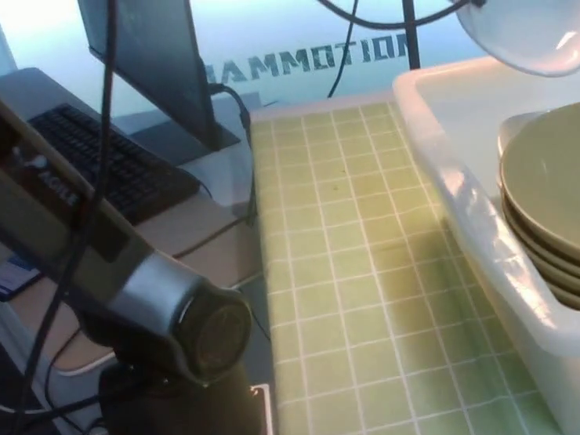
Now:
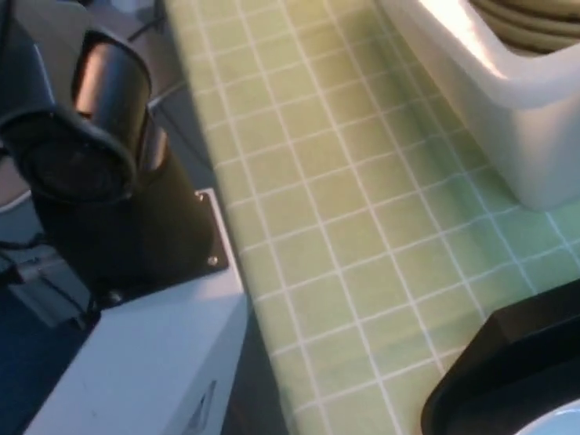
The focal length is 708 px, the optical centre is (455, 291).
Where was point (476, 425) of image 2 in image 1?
out of view
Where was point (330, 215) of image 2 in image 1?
[374, 424]
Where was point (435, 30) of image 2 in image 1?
[493, 272]
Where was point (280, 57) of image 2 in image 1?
[351, 266]
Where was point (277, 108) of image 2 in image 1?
[342, 313]
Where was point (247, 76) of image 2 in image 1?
[319, 281]
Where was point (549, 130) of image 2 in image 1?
out of view
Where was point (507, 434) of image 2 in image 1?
out of view
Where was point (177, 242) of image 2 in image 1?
out of view
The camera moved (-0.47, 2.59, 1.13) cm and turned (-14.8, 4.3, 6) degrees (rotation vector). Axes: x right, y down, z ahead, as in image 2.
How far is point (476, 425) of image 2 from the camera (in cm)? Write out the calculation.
In image 1: out of view, so can't triangulate
Depth ≈ 42.1 cm
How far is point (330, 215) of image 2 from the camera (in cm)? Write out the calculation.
In image 1: (374, 424)
Lens distortion: small
Corrected for the turn = (374, 424) rotated by (14.8, -4.3, -6) degrees = (326, 251)
Disparity in y = 251 - 215 = 36 px
Pixels from centre = 251 - 291 = -40 px
Depth = (focal length · move down - pixels from centre · move ahead) / disparity = (708 · 2.59 - (-40) · 1.13) / 36 = (1833.72 - (-45.2)) / 36 = 1878.92 / 36 = 52.2 cm
